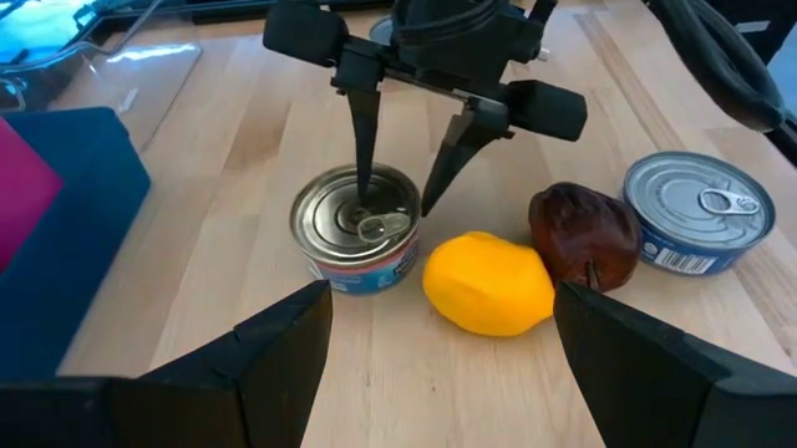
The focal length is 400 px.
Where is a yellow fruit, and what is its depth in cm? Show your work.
Pixel: (488, 286)
Edge pixels: (474, 332), (505, 241)
Span in the image = √((505 - 474)² + (332 - 241)²) = 96 px
Real span ≈ 5.8 cm
Depth = focal length · real span / span in the image = 400 · 5.8 / 96 = 24.2 cm
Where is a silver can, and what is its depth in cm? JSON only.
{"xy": [704, 209], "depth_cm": 25.8}
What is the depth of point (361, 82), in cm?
23.0
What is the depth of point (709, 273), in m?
0.26
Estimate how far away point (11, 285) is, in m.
0.22
